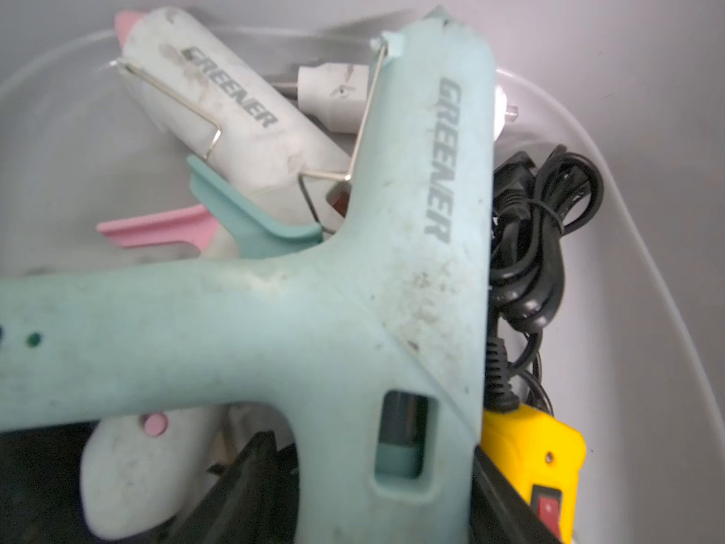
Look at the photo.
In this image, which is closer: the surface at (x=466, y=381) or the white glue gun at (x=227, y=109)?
When the surface at (x=466, y=381) and the white glue gun at (x=227, y=109) are compared by distance to the camera, the closer is the surface at (x=466, y=381).
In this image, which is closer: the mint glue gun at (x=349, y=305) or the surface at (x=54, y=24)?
When the mint glue gun at (x=349, y=305) and the surface at (x=54, y=24) are compared by distance to the camera, the closer is the mint glue gun at (x=349, y=305).
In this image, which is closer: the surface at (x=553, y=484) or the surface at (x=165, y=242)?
When the surface at (x=553, y=484) and the surface at (x=165, y=242) are compared by distance to the camera, the closer is the surface at (x=553, y=484).
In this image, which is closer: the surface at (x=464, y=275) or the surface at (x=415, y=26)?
When the surface at (x=464, y=275) and the surface at (x=415, y=26) are compared by distance to the camera, the closer is the surface at (x=464, y=275).
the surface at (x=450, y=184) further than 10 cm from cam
no
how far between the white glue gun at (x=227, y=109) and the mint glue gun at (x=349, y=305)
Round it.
The direct distance between the white glue gun at (x=227, y=109) and the mint glue gun at (x=349, y=305) works out to 10 cm.
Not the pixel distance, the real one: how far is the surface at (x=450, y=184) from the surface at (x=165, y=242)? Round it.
Measured in 3D, the distance from the surface at (x=450, y=184) to the surface at (x=165, y=242) is 11 cm.
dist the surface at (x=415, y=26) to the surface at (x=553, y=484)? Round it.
The straight-line distance between the surface at (x=415, y=26) and the surface at (x=553, y=484) is 14 cm.
